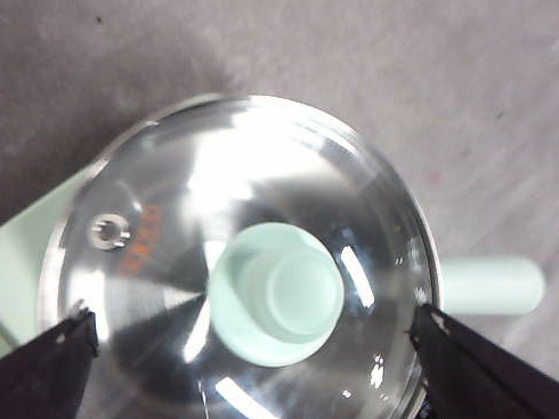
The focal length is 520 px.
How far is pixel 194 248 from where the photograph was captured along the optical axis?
0.20 meters

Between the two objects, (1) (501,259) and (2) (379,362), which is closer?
(2) (379,362)

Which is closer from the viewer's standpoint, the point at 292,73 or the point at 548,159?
the point at 292,73

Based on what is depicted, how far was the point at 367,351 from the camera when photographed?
22.1 centimetres

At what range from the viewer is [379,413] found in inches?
8.30

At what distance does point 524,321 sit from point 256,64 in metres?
0.29

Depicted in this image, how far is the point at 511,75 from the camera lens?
45.1 cm

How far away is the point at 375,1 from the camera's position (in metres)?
0.42

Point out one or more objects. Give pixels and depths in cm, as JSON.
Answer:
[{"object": "mint-green knob", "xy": [276, 293], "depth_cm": 15.6}]

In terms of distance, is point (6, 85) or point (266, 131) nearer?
point (266, 131)

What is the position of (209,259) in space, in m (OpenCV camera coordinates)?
(-0.027, 0.019, 0.198)

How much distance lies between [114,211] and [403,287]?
0.12 metres

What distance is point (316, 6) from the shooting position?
398mm

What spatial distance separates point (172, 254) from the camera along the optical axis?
192mm

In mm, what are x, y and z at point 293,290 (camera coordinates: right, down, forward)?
(4, 25, 158)

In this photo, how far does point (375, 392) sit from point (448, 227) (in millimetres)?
220

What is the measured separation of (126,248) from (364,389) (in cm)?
11.2

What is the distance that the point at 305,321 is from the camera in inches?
6.20
